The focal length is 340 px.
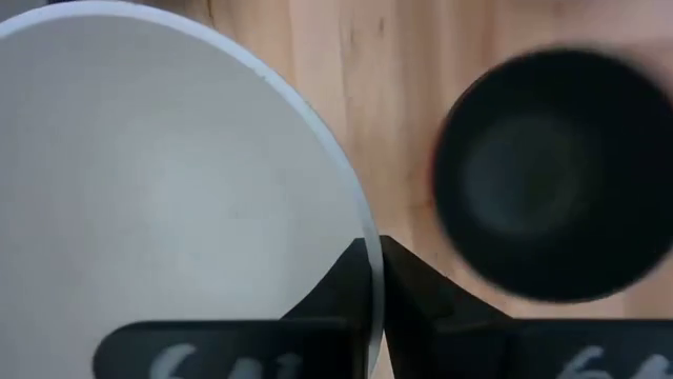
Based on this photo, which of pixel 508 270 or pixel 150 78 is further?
pixel 508 270

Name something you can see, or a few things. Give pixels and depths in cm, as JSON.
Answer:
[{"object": "white bowl", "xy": [158, 200], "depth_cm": 13.6}]

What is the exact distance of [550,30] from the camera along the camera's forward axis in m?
0.269

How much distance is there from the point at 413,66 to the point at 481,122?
75 millimetres

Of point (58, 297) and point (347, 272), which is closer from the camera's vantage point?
point (347, 272)

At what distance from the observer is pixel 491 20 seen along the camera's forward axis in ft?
0.907

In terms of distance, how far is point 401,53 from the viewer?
292 mm

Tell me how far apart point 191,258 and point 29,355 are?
64 millimetres

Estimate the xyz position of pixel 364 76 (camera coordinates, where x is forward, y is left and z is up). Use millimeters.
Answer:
(299, -22, 103)

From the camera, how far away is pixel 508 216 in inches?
11.17

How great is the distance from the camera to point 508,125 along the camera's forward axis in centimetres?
27.4

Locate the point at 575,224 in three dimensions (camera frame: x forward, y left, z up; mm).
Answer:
(265, -186, -25)

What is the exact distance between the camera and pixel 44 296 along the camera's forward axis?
13.0cm

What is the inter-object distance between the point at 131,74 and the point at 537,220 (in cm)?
29.3

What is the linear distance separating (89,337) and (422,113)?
26.5cm

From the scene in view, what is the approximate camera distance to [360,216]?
8.9 centimetres

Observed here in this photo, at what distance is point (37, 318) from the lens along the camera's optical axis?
0.128 metres

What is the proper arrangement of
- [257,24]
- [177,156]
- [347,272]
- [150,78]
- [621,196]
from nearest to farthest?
1. [347,272]
2. [150,78]
3. [177,156]
4. [621,196]
5. [257,24]
